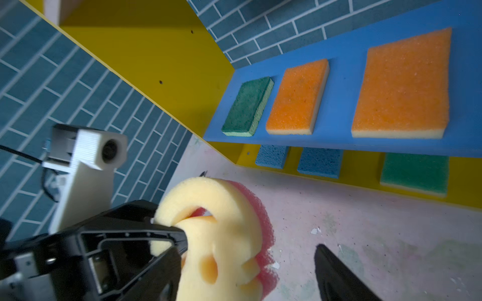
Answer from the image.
In real life, the green sponge seen at (246, 110) is about 5 inches long.
The vector from the blue board seen at (422, 23) to the green sponge seen at (246, 110) has a length of 10 inches.
Seen from the camera, the green sponge seen at (246, 110) lies at a depth of 12 inches.
